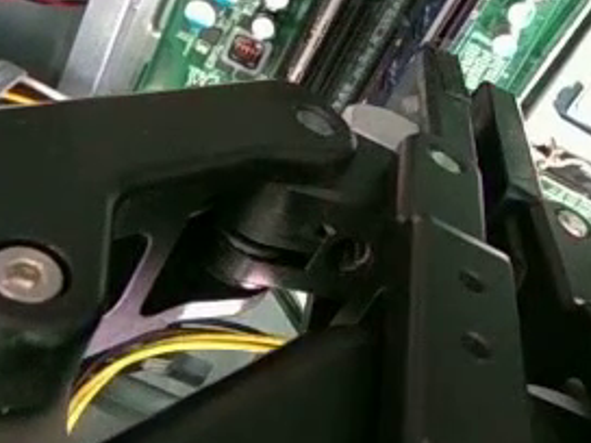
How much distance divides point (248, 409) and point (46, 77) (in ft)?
0.682

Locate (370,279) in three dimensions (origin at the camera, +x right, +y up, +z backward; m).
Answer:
(0.010, -0.007, -0.112)

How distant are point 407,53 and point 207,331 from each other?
0.098m

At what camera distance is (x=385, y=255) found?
0.106 meters

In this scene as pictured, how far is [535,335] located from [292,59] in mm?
121

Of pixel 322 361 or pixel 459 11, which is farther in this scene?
pixel 459 11

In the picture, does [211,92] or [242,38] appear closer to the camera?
[211,92]

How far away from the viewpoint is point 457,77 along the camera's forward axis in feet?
0.526

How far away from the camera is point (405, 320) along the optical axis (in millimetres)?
86

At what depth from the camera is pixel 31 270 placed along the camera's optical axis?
3.03 inches

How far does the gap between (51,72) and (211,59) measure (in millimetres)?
56

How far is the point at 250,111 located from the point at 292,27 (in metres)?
0.114

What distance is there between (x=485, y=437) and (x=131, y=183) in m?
0.044

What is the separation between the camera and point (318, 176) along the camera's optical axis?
0.112 m

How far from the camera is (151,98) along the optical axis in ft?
0.346

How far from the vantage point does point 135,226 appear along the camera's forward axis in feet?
0.312

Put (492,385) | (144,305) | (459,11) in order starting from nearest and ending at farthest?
(492,385) < (144,305) < (459,11)

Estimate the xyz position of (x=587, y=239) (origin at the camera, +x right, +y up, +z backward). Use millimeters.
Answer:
(44, -3, -125)

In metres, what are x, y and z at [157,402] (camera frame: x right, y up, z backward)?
(-0.050, -0.067, -0.329)

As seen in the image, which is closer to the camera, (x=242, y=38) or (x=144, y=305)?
(x=144, y=305)

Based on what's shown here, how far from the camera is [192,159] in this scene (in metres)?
0.099

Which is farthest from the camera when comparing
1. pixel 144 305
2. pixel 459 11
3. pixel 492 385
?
pixel 459 11

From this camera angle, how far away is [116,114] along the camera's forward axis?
0.100 m
